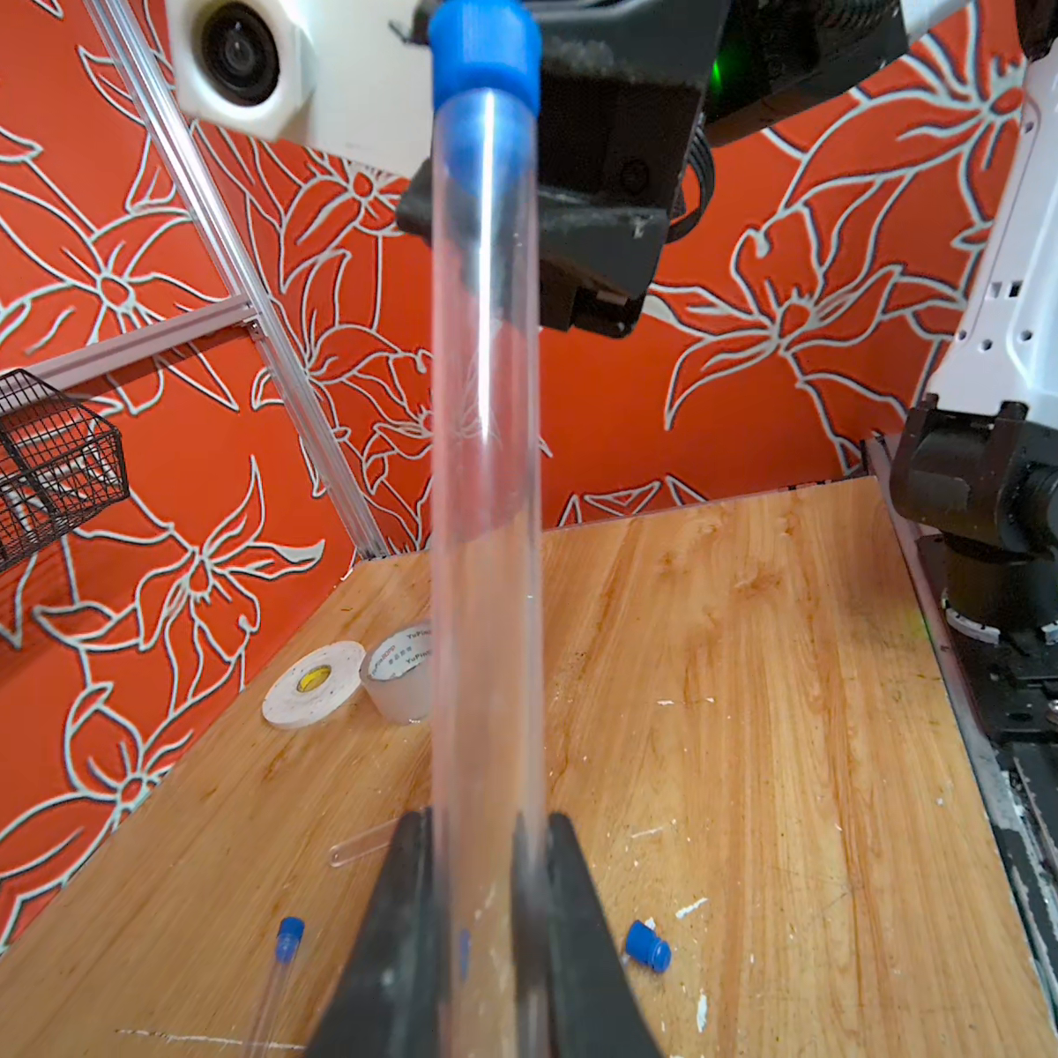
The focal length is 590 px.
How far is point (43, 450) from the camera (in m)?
0.589
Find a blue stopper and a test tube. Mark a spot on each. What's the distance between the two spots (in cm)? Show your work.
Blue stopper: at (487, 41), depth: about 7.8 cm
Test tube: at (487, 972), depth: about 6.4 cm
Difference across the image: about 10.4 cm
Depth difference = 7.8 - 6.4 = 1.4 cm
Distance = sqrt(difference across the image^2 + depth difference^2) = sqrt(10.4^2 + 1.4^2) = 10.5 cm
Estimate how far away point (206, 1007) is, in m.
0.384
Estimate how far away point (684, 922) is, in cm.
32.0
